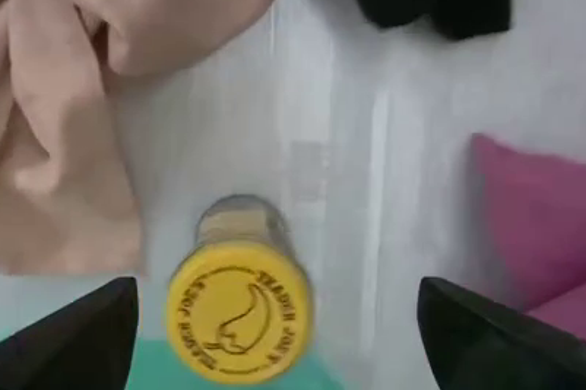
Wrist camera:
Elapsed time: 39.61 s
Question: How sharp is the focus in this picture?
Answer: Rather soft and blurry

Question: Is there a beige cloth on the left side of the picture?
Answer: Yes, a beige cloth lies on the left side.

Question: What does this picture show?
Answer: A jar with a yellow Trader Joe's lid stands on a pale surface between two dark gripper fingers, with beige, pinkish-purple, black and teal items around it.

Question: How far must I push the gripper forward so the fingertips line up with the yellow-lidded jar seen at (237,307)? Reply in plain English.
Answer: Approx. 33 mm.

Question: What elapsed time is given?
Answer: The elapsed time given is 39.61 s.

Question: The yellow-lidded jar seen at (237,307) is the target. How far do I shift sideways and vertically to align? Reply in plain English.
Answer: Go 11 mm to the left and 21 mm down.

